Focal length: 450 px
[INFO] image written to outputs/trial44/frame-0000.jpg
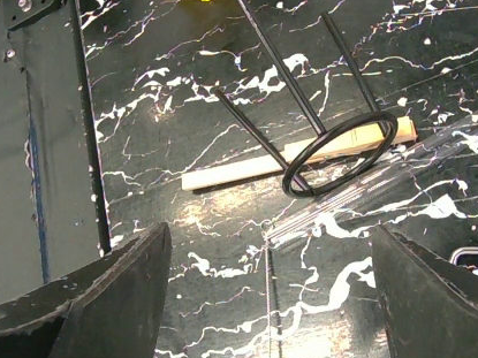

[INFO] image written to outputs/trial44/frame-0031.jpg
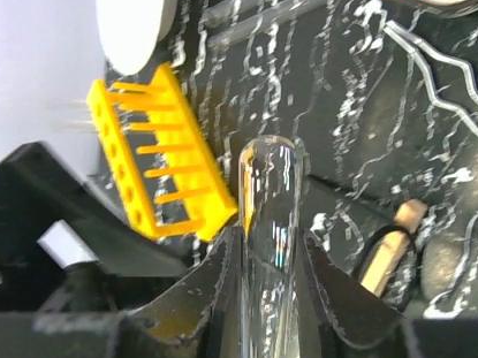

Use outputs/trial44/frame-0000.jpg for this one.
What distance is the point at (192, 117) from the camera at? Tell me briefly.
It's roughly 38.1 centimeters from the lens.

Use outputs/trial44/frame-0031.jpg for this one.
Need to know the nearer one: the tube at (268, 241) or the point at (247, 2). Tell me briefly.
The tube at (268, 241) is closer to the camera.

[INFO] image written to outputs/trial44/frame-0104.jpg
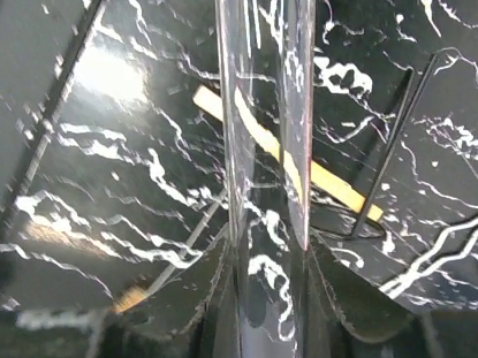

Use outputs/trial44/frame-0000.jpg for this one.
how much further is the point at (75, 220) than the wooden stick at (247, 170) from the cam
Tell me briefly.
Depth difference is 6.5 centimeters.

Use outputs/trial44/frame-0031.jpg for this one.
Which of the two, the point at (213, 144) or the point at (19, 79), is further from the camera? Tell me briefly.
The more distant is the point at (19, 79).

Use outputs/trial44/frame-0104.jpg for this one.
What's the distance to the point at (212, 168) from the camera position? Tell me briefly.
The camera is 35.0 centimeters from the point at (212, 168).

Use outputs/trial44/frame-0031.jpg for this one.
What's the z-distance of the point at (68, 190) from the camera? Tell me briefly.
27.8 centimeters.

